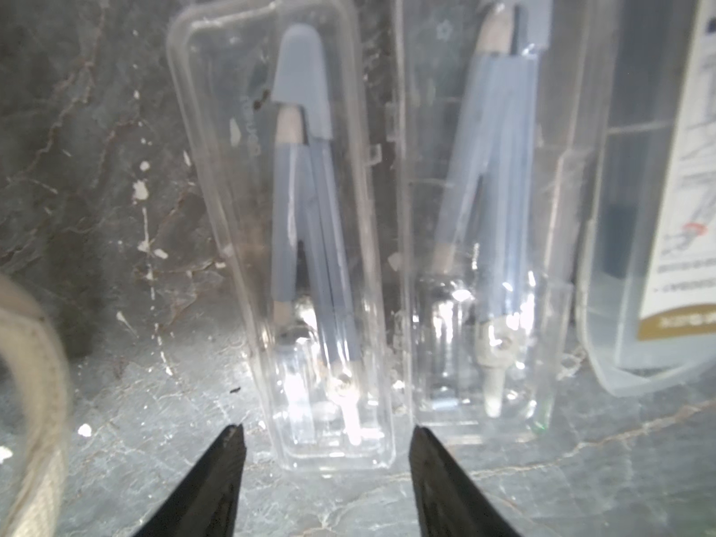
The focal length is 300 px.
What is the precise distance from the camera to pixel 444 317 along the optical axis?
0.348 ft

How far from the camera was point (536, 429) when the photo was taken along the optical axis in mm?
124

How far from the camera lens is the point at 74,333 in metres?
0.108

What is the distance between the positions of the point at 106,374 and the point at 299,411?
80 mm

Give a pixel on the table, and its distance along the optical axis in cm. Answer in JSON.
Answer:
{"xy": [57, 139], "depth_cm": 8.4}

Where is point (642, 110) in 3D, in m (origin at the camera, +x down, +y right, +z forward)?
(-0.039, 0.074, 0.085)

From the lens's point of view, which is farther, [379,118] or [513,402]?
[513,402]

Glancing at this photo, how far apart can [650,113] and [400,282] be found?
7.7cm

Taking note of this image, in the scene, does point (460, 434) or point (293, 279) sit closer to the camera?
point (293, 279)

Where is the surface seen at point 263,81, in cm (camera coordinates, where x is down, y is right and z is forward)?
(-4.8, -2.6, 8.1)

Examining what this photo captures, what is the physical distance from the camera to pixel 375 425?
0.123 meters

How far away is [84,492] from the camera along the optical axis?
0.140 m

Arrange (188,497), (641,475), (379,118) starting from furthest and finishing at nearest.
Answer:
(641,475), (379,118), (188,497)

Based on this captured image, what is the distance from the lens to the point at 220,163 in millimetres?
88

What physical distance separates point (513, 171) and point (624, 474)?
0.130m

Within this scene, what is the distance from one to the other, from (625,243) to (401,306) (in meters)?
0.069

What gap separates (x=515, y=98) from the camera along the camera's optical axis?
8.4cm

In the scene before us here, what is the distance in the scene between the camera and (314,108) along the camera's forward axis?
8.3 centimetres
